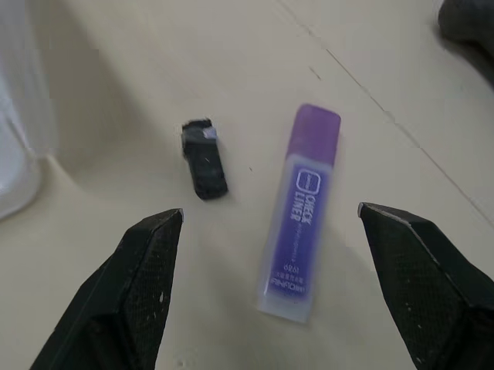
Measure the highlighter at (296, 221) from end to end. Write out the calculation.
True size: about 11.7 cm
Endpoints: (281, 317), (315, 106)
Size in pixels = sqrt((315 - 281)^2 + (317 - 106)^2) = 214 px
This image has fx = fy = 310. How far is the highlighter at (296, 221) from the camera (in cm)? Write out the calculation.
Distance from the camera = focal length * true size / size in pixels = 310 * 11.7 / 214 = 16.9 cm
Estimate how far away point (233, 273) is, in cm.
15.3
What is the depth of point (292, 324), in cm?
14.7
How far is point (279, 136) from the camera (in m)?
0.191
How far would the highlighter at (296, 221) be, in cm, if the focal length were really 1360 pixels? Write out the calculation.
Distance from the camera = focal length * true size / size in pixels = 1360 * 11.7 / 214 = 74.4 cm
